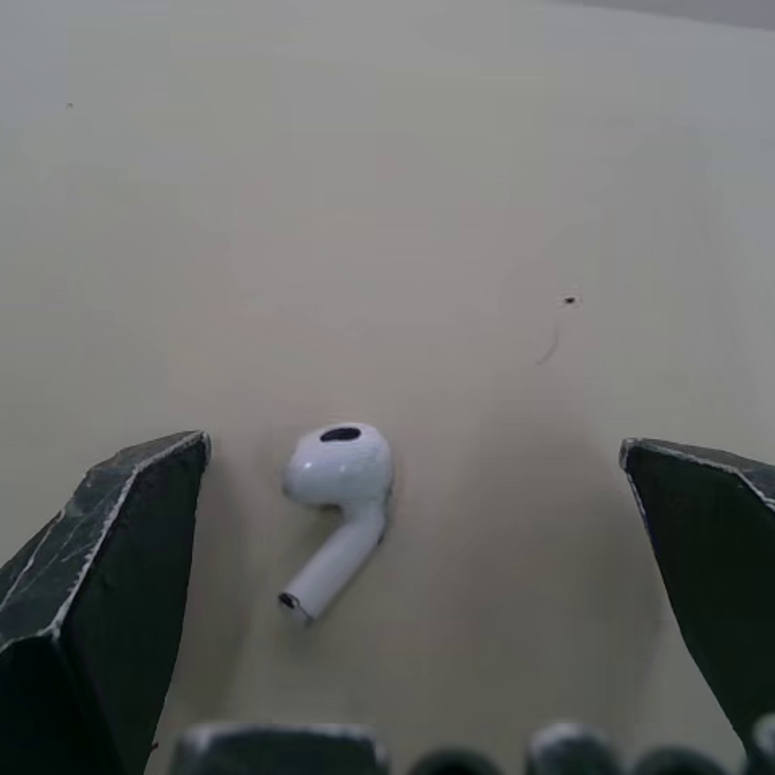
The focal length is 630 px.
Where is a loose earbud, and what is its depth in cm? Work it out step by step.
Position in the image: (335, 483)
Opposite edges: (334, 600), (339, 423)
Span in pixels = sqrt((339 - 334)^2 + (600 - 423)^2) = 177 px
Real span ≈ 2.7 cm
Distance = focal length * real span / span in pixels = 630 * 2.7 / 177 = 9.6 cm
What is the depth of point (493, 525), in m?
0.10
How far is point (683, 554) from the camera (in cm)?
8.5
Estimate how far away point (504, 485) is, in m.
0.11
